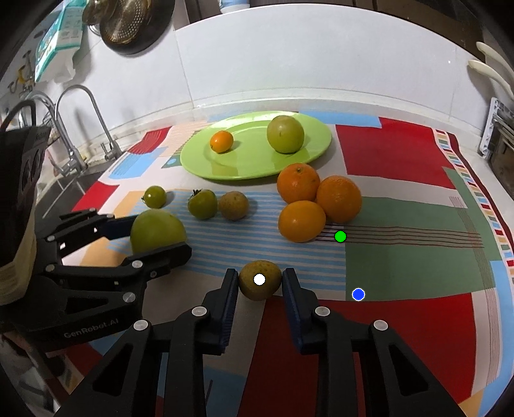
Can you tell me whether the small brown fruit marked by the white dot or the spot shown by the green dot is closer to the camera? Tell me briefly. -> The small brown fruit marked by the white dot is the nearer one.
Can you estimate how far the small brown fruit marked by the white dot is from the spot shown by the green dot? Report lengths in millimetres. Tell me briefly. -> Estimated: 84 mm.
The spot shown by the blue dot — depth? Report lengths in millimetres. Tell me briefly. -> Roughly 121 mm.
